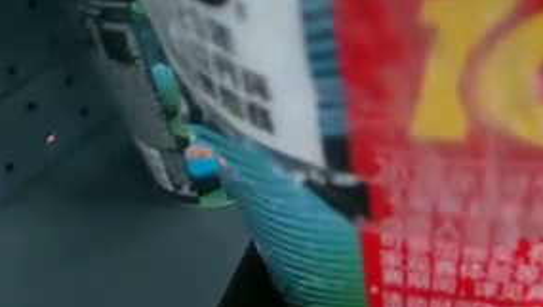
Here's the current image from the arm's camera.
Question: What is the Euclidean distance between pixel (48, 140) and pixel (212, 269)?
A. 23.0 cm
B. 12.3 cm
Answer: B

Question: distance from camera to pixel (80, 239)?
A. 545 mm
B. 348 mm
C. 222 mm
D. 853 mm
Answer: B

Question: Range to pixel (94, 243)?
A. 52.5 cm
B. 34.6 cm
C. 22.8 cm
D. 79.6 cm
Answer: B

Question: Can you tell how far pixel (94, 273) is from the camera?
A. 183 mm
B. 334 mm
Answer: B

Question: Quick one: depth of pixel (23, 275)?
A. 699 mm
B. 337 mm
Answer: B

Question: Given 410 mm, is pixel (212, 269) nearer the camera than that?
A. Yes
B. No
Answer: A

